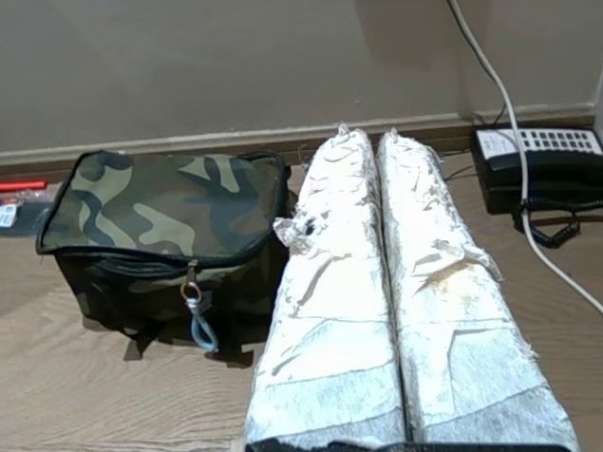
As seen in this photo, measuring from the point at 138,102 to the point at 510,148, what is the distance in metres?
0.619

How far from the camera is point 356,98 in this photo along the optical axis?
1.016m

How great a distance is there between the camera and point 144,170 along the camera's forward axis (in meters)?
0.873

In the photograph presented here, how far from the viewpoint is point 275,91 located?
1008 mm

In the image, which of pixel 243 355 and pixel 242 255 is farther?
pixel 243 355

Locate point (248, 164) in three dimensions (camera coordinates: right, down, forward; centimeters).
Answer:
(-7.5, -8.6, 86.9)

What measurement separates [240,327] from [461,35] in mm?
547

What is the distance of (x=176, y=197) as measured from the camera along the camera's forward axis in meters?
0.835

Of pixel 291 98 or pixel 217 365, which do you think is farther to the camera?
pixel 291 98

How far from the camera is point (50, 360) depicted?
0.897 metres

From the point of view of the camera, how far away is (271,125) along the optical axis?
1.060 m

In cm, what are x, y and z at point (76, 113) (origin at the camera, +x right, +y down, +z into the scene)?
(-38.2, -19.1, 104.5)

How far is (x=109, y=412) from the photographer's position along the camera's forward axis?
83.2 cm

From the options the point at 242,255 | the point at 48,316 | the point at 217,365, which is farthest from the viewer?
the point at 48,316

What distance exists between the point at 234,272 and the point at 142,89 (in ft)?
1.335

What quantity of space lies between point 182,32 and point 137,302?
1.343ft

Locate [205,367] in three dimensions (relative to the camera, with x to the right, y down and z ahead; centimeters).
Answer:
(-13.1, 19.4, 85.8)

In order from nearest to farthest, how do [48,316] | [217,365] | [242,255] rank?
[242,255] < [217,365] < [48,316]

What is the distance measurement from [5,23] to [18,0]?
0.048 meters

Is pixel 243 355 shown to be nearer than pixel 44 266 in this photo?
Yes

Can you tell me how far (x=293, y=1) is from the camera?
2.917ft

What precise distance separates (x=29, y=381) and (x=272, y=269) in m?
0.384

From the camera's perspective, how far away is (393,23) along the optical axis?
2.995ft
